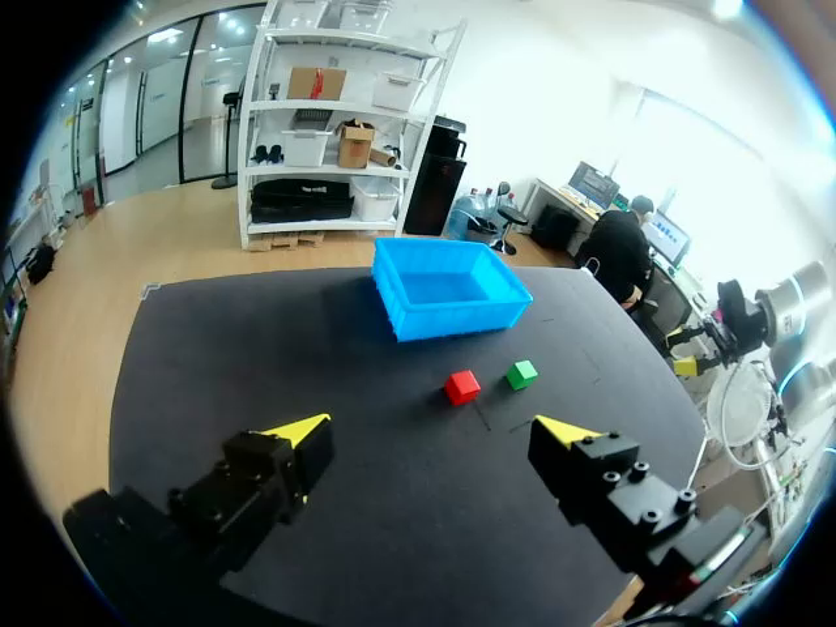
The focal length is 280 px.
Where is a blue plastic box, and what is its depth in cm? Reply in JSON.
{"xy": [439, 286], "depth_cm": 49.1}
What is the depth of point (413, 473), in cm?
25.0
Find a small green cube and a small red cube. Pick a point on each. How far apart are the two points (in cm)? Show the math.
Small green cube: pixel (520, 375), depth ≈ 36.4 cm
Small red cube: pixel (463, 388), depth ≈ 31.6 cm
Offset across the image ≈ 8.7 cm
Depth offset = 36.4 - 31.6 = 4.8 cm
Distance = √(offset across the image² + depth offset²) = √(8.7² + 4.8²) = 9.9 cm
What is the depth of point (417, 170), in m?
1.56
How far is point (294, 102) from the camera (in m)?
1.00
